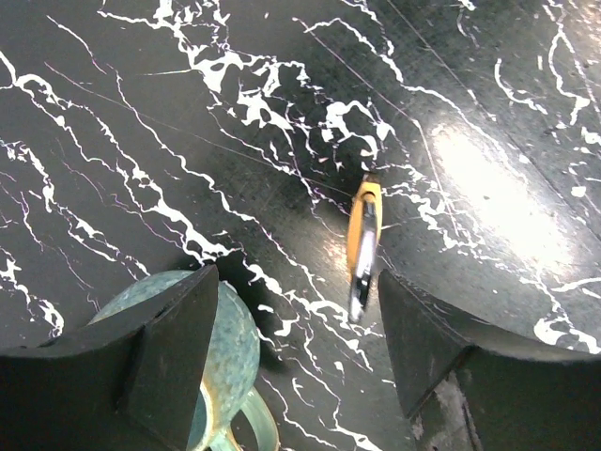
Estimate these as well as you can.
the teal mug left-right relation to gripper:
left
distance from camera to the teal mug:
0.203 meters
